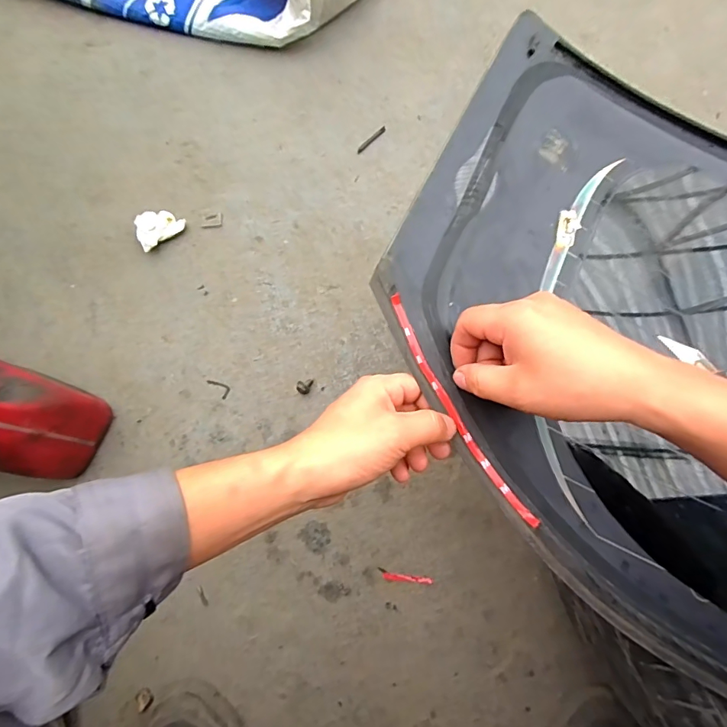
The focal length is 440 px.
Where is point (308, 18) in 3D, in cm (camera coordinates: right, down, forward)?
(-8.8, -55.4, 70.0)

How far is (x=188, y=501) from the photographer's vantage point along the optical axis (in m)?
0.232

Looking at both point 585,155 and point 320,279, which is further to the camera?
point 320,279

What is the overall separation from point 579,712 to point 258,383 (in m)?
0.521

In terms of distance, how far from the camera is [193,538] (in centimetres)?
23.4

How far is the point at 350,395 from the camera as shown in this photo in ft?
0.966

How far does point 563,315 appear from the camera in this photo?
0.836ft

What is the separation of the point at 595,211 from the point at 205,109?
63.4 cm

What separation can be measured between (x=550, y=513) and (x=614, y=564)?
0.057m

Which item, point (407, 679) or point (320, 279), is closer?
point (407, 679)

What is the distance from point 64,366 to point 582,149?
2.182ft

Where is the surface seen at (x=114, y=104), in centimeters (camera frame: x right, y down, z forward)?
(-40.9, -42.5, 71.6)

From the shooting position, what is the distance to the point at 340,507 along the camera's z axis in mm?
543

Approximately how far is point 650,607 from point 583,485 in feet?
0.295

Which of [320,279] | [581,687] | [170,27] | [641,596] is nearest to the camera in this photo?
[641,596]

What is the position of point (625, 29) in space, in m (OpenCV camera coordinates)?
(0.446, -0.568, 0.741)

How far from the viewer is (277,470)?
0.843 ft

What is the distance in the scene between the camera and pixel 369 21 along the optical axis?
2.524 ft

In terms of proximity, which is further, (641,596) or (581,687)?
(581,687)

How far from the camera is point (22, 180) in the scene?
2.236 feet

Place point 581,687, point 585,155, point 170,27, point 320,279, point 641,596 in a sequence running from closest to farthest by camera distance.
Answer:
point 641,596
point 585,155
point 581,687
point 320,279
point 170,27

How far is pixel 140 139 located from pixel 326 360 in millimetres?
472

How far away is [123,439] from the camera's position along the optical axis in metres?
0.571
